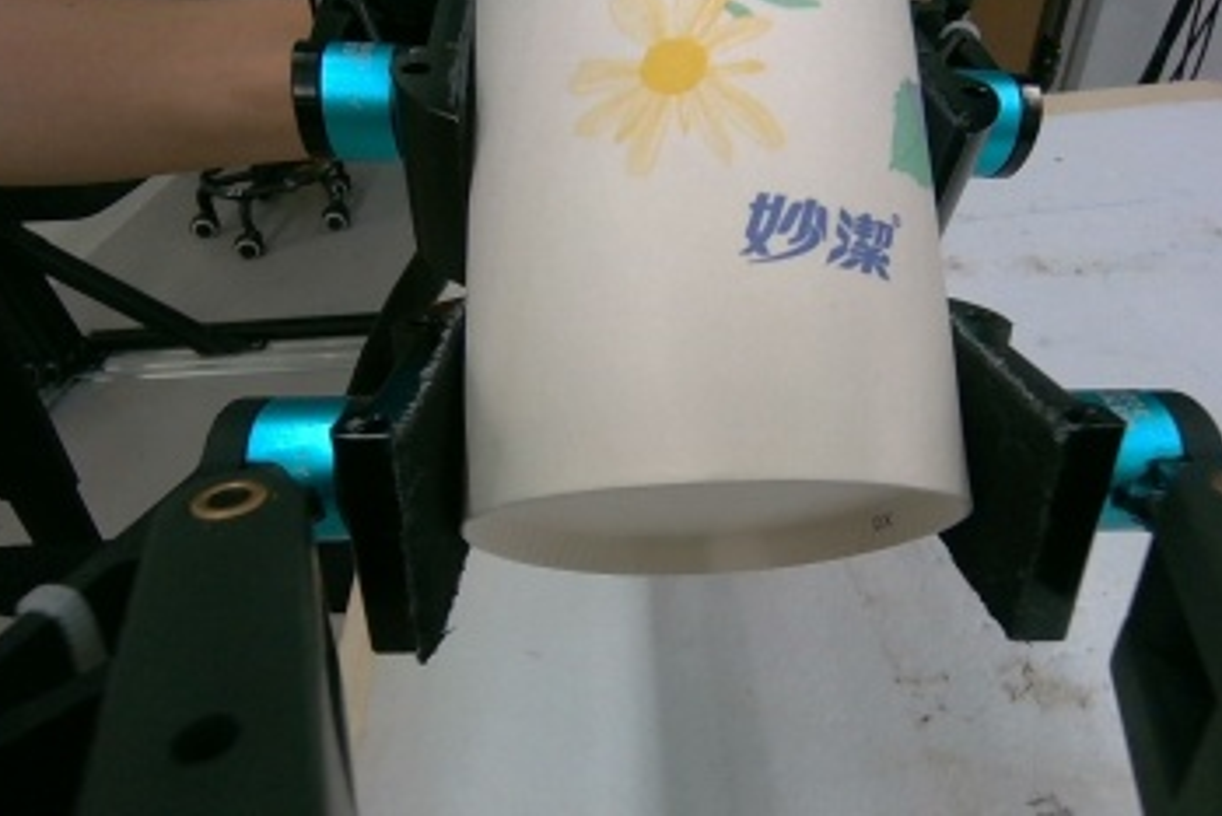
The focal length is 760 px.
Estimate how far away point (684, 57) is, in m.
0.080
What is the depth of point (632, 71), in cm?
8.0
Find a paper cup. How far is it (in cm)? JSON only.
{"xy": [712, 400], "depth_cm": 7.3}
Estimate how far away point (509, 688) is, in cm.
20.5
